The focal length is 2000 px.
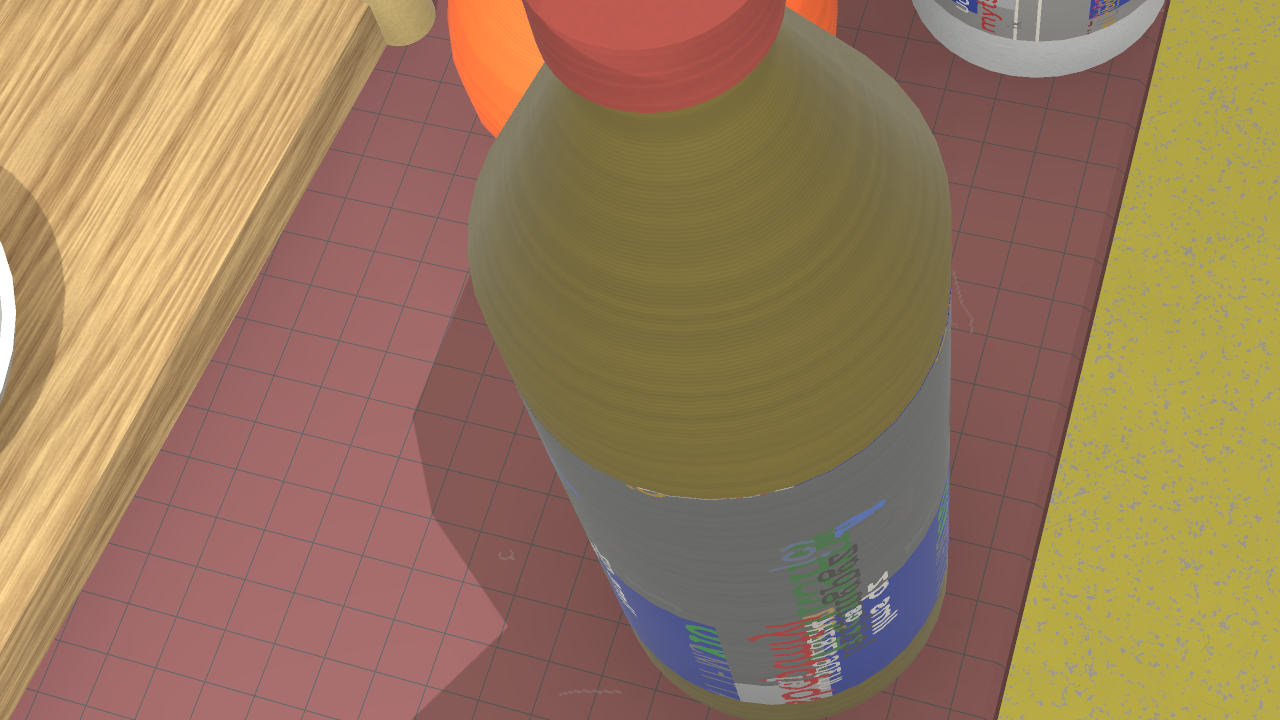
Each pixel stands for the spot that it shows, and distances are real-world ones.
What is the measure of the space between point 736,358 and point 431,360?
19.9 centimetres

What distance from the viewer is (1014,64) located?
1.488 feet

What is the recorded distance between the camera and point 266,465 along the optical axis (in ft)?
1.453

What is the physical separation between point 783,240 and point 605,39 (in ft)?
0.144

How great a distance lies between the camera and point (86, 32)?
47.8cm

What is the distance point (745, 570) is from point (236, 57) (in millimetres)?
216

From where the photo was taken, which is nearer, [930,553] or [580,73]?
[580,73]

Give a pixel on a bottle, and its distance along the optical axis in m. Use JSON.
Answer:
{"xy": [732, 337], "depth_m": 0.256}

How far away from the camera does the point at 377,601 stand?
0.426 meters

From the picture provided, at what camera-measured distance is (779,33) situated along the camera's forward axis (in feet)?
0.795

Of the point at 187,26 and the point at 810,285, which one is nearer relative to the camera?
the point at 810,285

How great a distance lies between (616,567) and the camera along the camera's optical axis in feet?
1.132

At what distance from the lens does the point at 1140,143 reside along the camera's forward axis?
1.234 meters

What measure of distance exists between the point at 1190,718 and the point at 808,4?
775 millimetres

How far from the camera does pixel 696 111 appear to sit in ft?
0.761

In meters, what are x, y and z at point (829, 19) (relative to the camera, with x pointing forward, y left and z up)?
(0.417, -0.039, 0.071)

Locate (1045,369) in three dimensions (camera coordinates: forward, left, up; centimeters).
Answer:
(42.7, -8.7, -0.2)
